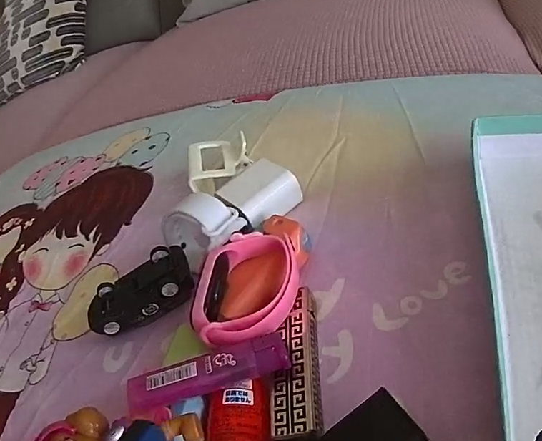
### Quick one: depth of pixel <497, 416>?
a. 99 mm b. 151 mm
b

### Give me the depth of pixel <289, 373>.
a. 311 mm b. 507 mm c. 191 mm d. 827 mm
c

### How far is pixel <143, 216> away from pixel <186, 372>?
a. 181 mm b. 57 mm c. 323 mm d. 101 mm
a

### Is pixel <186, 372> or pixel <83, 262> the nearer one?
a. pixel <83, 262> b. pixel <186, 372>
b

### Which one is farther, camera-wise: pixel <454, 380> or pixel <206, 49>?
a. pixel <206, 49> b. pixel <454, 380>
a

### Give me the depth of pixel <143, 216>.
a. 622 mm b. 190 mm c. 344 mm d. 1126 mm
c

